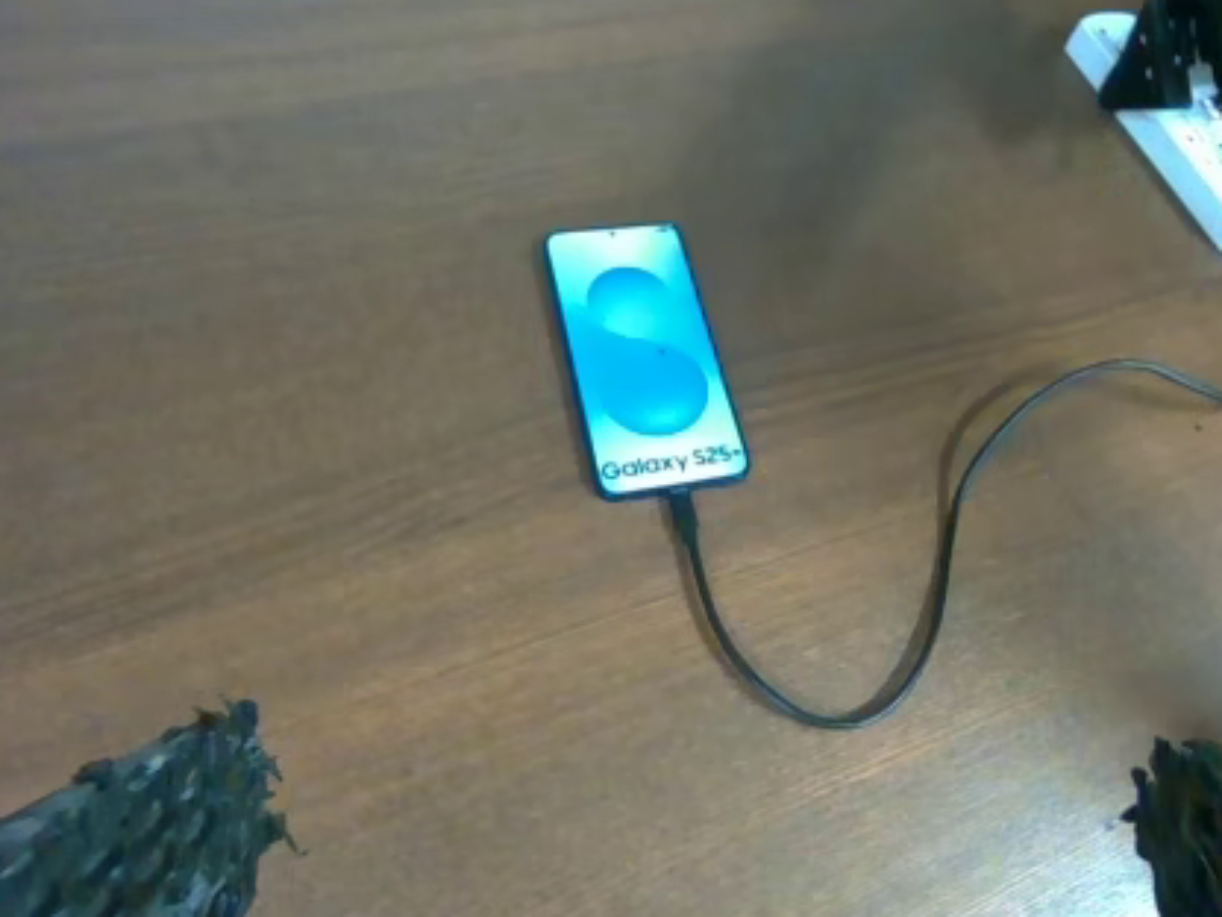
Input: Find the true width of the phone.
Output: 7.3 cm.
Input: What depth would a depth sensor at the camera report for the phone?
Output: 46.3 cm.
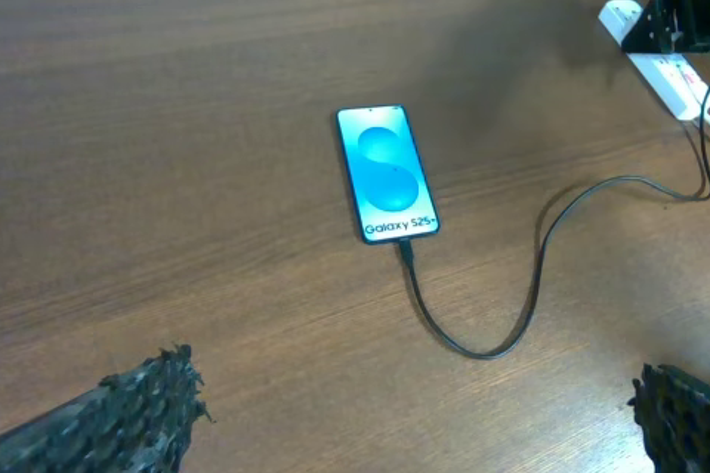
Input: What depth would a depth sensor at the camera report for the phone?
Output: 46.4 cm.
